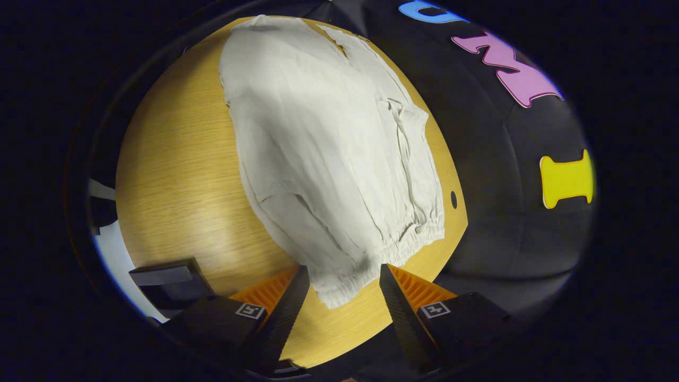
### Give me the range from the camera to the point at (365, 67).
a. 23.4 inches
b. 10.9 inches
b

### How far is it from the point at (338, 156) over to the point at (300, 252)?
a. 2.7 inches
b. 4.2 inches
b

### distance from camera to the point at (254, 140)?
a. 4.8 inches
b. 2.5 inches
a

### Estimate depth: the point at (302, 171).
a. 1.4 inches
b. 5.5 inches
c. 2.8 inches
b

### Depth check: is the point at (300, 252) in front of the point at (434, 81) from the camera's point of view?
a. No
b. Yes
b

